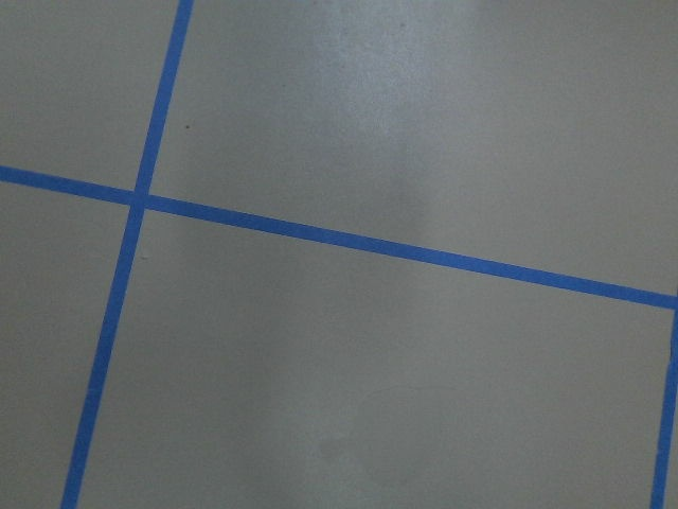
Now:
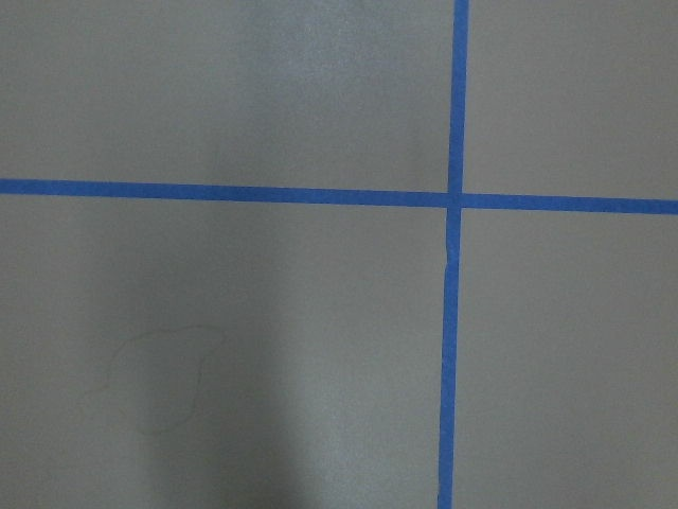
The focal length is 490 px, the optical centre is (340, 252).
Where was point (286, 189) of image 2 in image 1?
[536, 270]
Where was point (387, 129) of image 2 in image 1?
[629, 231]
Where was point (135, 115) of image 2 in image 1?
[411, 182]
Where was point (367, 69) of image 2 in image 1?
[617, 175]
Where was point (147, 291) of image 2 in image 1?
[399, 346]
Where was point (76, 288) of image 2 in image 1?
[334, 334]
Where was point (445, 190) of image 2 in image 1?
[673, 293]
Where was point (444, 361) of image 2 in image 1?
[657, 451]
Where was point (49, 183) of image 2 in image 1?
[324, 232]
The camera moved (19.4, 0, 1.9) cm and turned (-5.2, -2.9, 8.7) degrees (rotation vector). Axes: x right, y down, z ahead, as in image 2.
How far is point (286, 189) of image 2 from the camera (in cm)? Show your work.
Match in image 1: (536, 270)
Lens distortion: small
With the camera's turn undone = (536, 270) rotated by (5.2, 2.9, -8.7) degrees = (563, 193)
Parallax in x = 563 − 286 = 277 px
Pixels from centre = 563 − 340 = 223 px
Depth = (focal length × move right − pixels from centre × move ahead) ÷ parallax = (490 × 19.4 − 223 × 1.9) ÷ 277 = (9506 − 423.7) ÷ 277 = 9082.3 ÷ 277 = 32.8 cm
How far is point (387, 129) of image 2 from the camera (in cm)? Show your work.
Match in image 1: (629, 231)
Lens distortion: small
With the camera's turn undone = (629, 231) rotated by (5.2, 2.9, -8.7) degrees = (657, 137)
Parallax in x = 657 − 387 = 270 px
Pixels from centre = 657 − 340 = 317 px
Depth = (focal length × move right − pixels from centre × move ahead) ÷ parallax = (490 × 19.4 − 317 × 1.9) ÷ 270 = (9506 − 602.3) ÷ 270 = 8903.7 ÷ 270 = 33.0 cm
